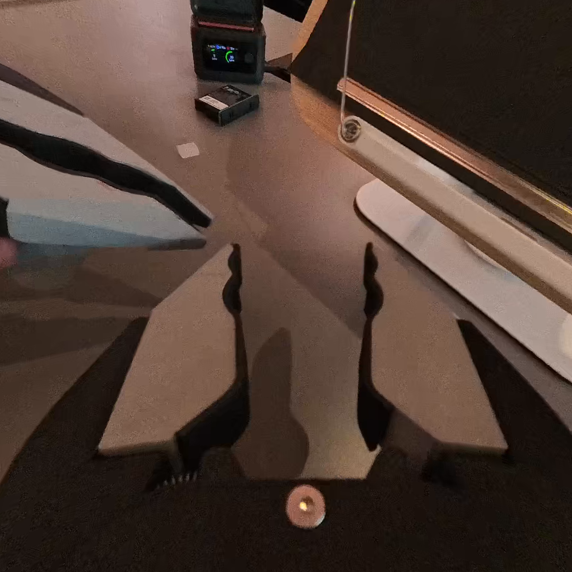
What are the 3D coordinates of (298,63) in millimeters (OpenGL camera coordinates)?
(9, 137, -200)

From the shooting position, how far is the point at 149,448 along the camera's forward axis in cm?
6.4

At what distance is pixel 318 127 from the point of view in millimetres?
203

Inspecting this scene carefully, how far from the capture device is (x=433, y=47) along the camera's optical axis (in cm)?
15.9

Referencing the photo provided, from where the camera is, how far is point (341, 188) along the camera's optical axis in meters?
0.291

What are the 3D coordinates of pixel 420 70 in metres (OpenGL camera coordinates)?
(0.070, 0.111, -0.164)

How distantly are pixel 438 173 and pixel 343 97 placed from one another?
64 millimetres

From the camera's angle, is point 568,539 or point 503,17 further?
point 503,17

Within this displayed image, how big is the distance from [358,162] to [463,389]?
0.153 meters

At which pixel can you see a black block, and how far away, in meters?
(227, 103), 0.327 meters

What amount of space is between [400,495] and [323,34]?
0.228 meters

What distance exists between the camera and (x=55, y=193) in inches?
4.38

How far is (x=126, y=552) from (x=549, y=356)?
0.254 meters

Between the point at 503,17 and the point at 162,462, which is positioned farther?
the point at 503,17

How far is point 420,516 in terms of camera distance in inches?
1.92

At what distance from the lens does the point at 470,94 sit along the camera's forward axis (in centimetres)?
15.3

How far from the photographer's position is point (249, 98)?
0.334 m
